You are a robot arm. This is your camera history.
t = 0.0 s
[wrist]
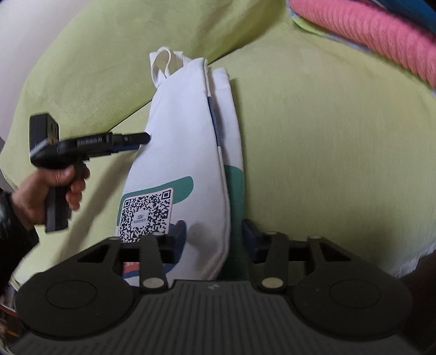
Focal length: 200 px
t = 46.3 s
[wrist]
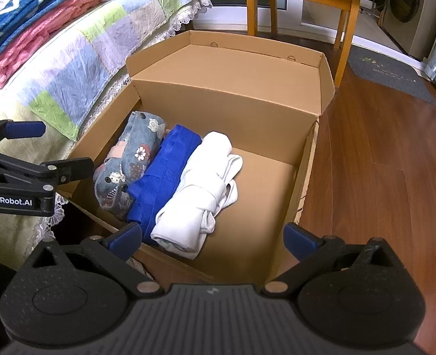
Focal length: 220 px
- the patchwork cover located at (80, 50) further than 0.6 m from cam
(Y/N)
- N
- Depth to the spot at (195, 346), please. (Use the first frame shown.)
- 0.035 m
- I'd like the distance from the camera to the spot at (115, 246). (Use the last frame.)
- 0.091 m
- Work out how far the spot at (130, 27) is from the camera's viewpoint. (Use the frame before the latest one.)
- 0.398 m
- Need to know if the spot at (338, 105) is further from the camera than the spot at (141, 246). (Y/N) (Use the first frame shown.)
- Y
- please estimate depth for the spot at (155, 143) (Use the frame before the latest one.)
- 0.240 m
